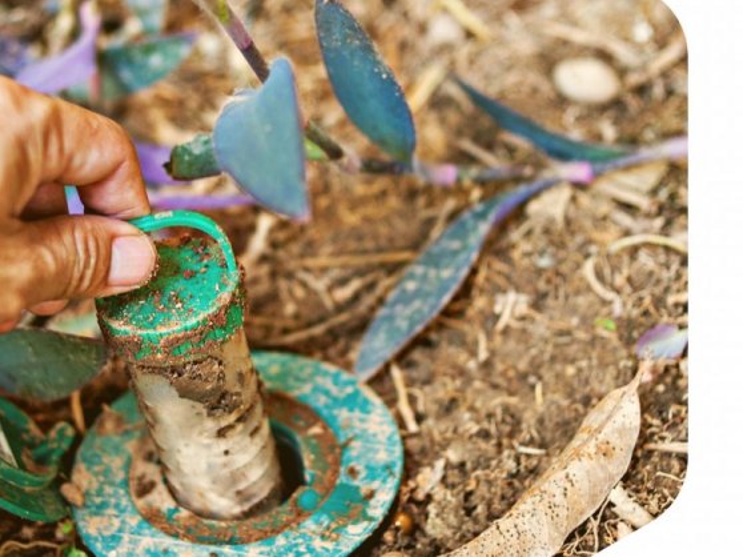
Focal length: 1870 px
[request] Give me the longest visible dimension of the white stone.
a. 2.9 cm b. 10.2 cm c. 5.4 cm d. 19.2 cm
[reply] a
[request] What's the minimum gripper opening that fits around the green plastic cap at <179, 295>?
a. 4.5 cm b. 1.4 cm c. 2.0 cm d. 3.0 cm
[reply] a
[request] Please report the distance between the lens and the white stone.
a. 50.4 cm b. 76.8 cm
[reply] b
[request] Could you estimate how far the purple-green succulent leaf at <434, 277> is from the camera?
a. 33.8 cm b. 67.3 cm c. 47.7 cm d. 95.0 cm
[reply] b
